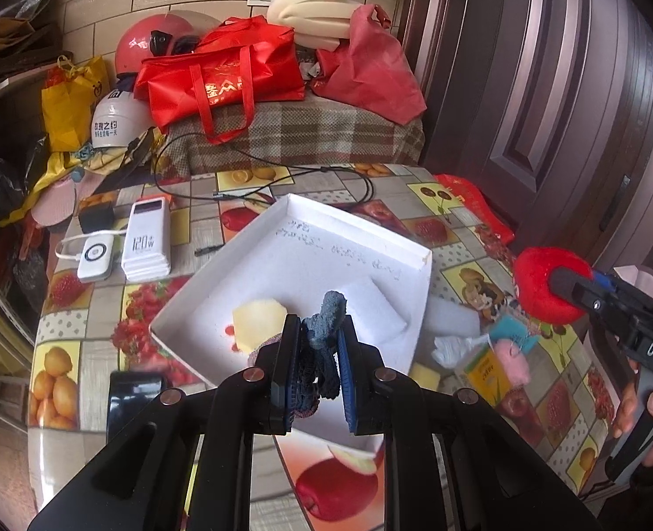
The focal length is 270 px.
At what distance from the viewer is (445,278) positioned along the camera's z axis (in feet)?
1.347

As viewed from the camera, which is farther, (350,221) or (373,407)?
(350,221)

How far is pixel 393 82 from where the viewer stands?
57.4 cm

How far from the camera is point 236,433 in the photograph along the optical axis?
2.06 inches

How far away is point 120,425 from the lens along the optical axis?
17.3cm

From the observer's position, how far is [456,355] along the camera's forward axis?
0.278 metres

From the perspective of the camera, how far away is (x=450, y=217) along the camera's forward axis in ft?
1.769

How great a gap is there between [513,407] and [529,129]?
75.2 cm

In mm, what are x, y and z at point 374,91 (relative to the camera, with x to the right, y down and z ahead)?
(128, -444, 585)

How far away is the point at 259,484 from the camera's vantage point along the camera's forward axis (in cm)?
18.0

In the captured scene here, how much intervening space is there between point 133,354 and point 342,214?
1.141 ft

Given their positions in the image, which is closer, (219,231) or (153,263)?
(153,263)

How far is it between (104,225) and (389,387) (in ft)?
1.593

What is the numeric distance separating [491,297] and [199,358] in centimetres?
42.2

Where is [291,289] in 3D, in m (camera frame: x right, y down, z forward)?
(-0.044, 0.031, 0.341)

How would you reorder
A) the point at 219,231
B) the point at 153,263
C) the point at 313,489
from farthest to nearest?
the point at 219,231, the point at 153,263, the point at 313,489

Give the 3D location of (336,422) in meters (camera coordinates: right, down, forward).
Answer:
(0.011, 0.154, 0.236)

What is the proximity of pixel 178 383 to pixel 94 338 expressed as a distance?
0.436 feet

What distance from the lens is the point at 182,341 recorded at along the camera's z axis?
0.861 ft

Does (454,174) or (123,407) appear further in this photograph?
(454,174)

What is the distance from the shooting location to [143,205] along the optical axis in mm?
359

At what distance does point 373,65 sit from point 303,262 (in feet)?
1.822

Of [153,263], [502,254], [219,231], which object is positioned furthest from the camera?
[502,254]
